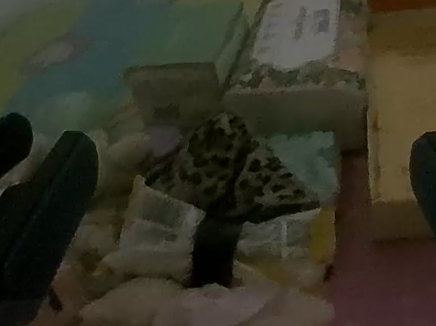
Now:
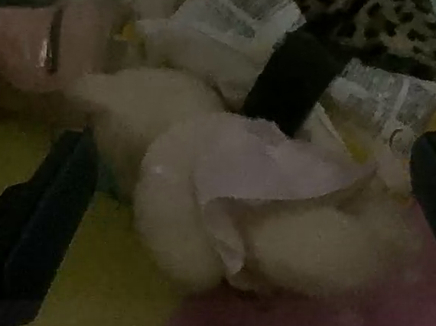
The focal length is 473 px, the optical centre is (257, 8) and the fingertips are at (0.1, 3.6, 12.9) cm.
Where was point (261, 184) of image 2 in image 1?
[221, 321]
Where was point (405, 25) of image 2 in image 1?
[267, 184]
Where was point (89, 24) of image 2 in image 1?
[66, 269]
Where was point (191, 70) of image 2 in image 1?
[149, 274]
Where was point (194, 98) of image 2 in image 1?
[160, 290]
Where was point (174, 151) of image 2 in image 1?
[166, 324]
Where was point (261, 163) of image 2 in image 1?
[216, 310]
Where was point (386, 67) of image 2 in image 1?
[267, 218]
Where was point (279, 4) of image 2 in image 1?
[183, 210]
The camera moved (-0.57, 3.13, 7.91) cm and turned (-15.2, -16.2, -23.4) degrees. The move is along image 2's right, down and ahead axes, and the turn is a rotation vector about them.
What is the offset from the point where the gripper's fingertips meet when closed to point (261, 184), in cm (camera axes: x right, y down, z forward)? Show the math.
Match in image 1: (221, 321)
Lens distortion: too large to triangulate
Depth by eye ≈ 10.5 cm
Right of the camera ≈ 0.1 cm
Down from the camera ≈ 4.1 cm
From the fingertips = (right, down, depth) - fingertips = (0.1, 4.1, 10.5) - (0.1, 3.6, 12.9) = (0.0, 0.5, -2.4) cm
Between the fingers? yes
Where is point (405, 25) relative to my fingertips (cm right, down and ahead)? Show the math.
Match in image 1: (267, 184)
Lens distortion: too large to triangulate
Depth by eye ≈ 16.2 cm
Right of the camera = (x - centre x) · depth / focal length = (405 - 257) · 16.2 / 473 = 5.1 cm
Down from the camera = (y - centre y) · depth / focal length = (25 - 8) · 16.2 / 473 = 0.6 cm
From the fingertips = (right, down, depth) - fingertips = (5.1, 0.6, 16.2) - (0.1, 3.6, 12.9) = (5.0, -3.0, 3.3) cm
Between the fingers? no
